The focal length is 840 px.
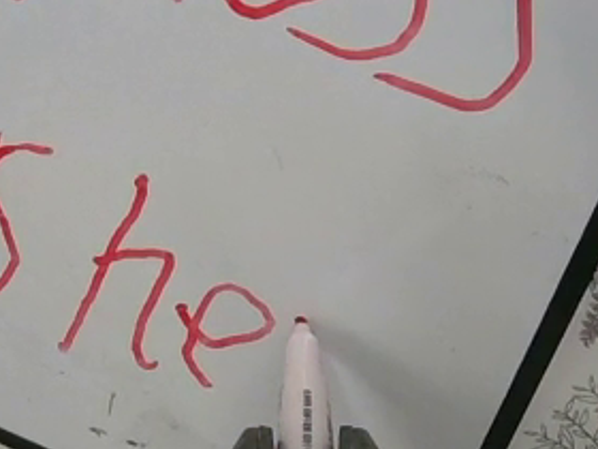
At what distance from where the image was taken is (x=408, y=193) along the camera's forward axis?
7.14 inches

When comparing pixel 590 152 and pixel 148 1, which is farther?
pixel 148 1

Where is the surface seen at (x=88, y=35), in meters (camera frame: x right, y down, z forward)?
(-0.046, -0.041, 0.193)

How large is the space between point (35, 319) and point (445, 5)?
13.3 cm

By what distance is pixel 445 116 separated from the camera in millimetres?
173

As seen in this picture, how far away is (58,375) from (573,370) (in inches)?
5.61

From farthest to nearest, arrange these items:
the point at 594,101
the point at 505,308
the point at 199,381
the point at 199,381 > the point at 505,308 > the point at 594,101

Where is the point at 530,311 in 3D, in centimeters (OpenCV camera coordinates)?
(5.1, 1.9, 18.1)

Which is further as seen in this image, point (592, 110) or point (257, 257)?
point (257, 257)

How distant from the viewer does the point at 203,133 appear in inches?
7.59

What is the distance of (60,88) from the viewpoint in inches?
7.87

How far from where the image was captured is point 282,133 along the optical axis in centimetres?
18.7

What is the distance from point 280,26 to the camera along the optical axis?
179 mm

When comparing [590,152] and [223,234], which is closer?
[590,152]

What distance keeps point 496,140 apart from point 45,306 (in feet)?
0.409

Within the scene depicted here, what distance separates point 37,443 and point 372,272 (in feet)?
0.388

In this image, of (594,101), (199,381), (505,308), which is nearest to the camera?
(594,101)

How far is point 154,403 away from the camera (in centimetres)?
22.3

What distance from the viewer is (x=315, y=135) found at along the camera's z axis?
18.5 cm

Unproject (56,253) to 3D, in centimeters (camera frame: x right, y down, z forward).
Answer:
(-6.2, 0.8, 21.6)

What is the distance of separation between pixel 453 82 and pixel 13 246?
0.393 ft

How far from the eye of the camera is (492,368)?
18.9 centimetres

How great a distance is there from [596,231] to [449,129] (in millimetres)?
36
